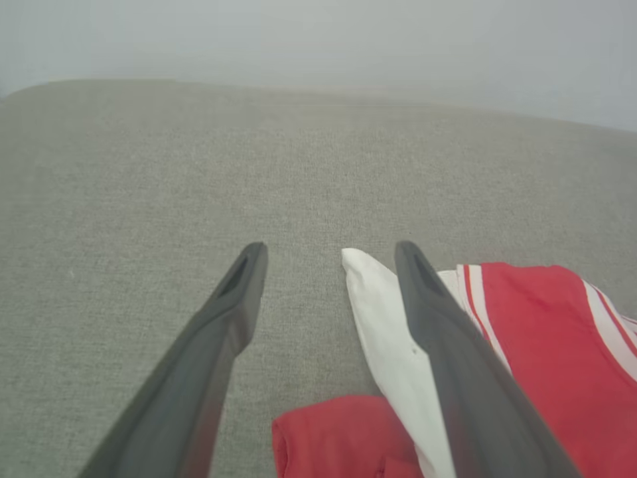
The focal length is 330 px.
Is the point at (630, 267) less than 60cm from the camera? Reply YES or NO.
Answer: YES
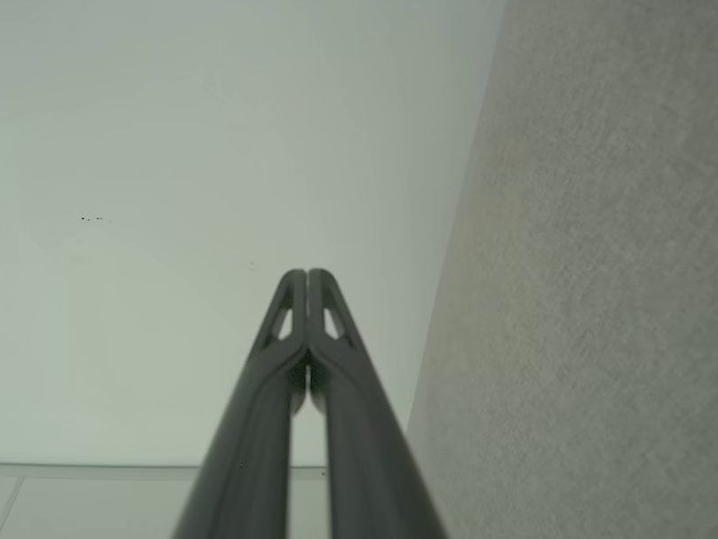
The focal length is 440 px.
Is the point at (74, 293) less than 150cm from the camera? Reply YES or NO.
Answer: YES
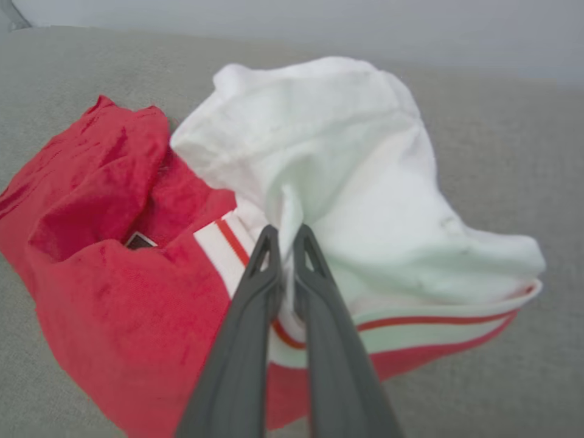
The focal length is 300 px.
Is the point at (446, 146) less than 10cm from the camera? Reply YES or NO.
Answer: NO
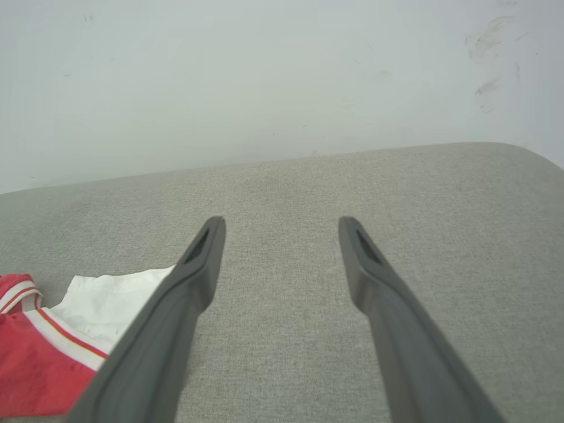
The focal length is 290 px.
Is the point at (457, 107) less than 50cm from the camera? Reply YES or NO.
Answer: NO
